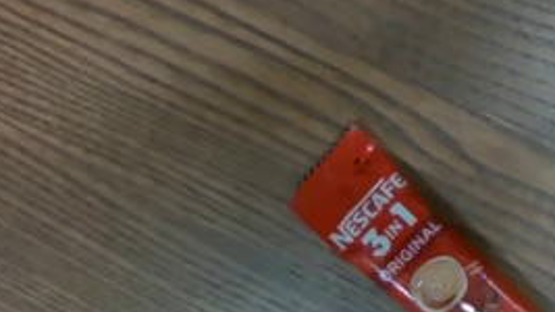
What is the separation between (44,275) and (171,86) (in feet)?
0.275

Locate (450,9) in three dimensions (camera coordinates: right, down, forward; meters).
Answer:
(0.051, -0.043, 0.199)

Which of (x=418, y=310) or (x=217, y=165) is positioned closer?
(x=418, y=310)

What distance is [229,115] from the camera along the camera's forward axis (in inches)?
8.81

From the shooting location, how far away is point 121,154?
23.7 cm

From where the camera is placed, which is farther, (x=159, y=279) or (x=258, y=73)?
(x=159, y=279)

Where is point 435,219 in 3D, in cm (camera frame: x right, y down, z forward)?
(4.8, 1.9, 20.2)

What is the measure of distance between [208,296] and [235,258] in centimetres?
1.8

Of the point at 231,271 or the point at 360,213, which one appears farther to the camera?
the point at 231,271

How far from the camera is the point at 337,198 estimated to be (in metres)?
0.210

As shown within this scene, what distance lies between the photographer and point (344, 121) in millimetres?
213

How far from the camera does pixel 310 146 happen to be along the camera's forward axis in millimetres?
218

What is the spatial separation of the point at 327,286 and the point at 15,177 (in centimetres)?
11.1

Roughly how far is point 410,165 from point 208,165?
65mm

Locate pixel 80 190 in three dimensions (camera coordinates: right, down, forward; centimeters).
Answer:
(-6.4, 1.2, 24.4)

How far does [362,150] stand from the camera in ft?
0.686

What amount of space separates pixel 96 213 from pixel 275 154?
0.066 metres

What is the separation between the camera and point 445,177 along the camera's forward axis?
20.7cm

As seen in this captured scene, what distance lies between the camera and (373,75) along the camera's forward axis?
0.684ft

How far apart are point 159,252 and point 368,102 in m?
0.089

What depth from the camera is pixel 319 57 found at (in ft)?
0.696
